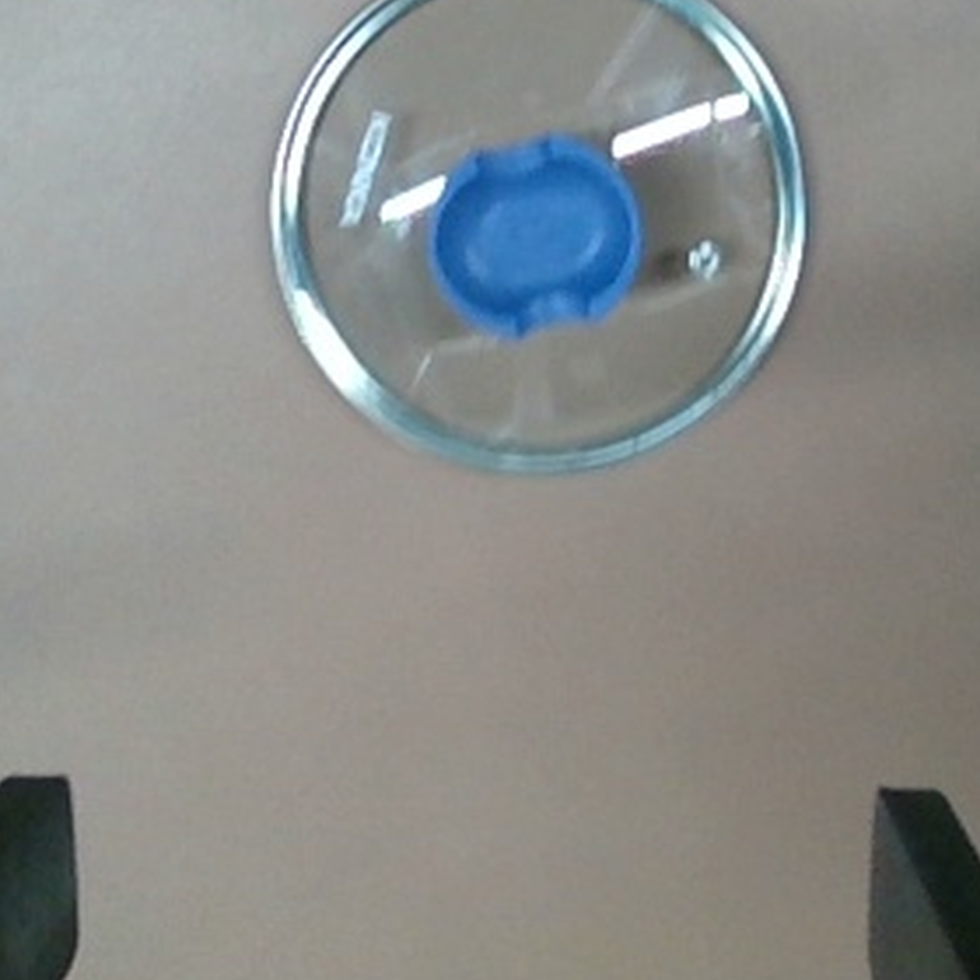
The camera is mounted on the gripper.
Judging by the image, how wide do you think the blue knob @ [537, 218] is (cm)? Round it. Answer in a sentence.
The width across the blue knob @ [537, 218] works out to 6 centimetres.
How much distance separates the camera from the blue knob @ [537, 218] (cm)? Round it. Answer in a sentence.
The camera sees the blue knob @ [537, 218] at a depth of 40 centimetres.
